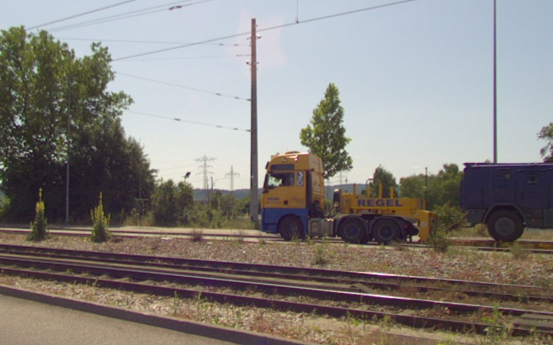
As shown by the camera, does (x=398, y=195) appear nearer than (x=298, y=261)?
No

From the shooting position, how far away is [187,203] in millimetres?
37597

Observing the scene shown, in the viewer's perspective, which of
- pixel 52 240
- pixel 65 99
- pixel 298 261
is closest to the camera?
pixel 298 261

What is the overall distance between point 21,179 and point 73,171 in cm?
434

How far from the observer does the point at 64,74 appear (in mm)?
39496

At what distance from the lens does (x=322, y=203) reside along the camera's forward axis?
25.3m

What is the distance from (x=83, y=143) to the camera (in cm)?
3998

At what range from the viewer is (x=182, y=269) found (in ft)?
40.5

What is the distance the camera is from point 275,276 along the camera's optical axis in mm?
12078

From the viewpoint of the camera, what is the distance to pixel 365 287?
1032cm

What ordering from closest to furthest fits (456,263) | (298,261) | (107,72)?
(456,263) → (298,261) → (107,72)

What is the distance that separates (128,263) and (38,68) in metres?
30.0

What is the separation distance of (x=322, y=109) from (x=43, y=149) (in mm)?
21120

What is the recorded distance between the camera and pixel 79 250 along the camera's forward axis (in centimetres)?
1851

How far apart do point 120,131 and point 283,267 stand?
27831 millimetres

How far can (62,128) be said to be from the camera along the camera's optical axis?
42.1 meters

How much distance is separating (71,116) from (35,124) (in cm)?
361

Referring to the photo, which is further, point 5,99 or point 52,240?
point 5,99

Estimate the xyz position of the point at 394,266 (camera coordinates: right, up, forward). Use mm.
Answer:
(2754, -2189, 14596)

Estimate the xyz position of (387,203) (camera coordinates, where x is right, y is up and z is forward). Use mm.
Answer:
(4286, -1193, 24371)

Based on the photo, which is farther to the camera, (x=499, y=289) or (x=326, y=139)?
(x=326, y=139)

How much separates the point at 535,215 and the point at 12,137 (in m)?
33.4

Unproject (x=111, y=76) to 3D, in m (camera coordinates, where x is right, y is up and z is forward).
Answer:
(-13.31, 7.55, 46.65)
